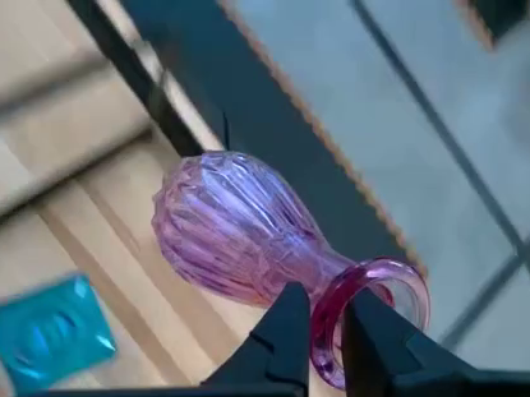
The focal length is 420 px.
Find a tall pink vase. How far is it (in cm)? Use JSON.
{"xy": [243, 243], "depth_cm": 14.1}
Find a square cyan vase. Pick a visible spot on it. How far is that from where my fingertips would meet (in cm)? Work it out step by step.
Where the fingertips would meet: pixel (322, 299), depth ~ 10.9 cm
Square cyan vase: pixel (50, 333), depth ~ 26.7 cm
Forward = object depth - fingertip depth = 26.7 - 10.9 = 15.8 cm
Right of the fingertips ~ -16.1 cm
Down from the fingertips ~ 4.9 cm
Distance = sqrt(forward**2 + right**2 + down**2) = sqrt(15.8**2 + (-16.1)**2 + 4.9**2) = 23.1 cm
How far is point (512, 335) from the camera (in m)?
1.72
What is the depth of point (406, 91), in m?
1.73
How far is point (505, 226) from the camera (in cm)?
181.2
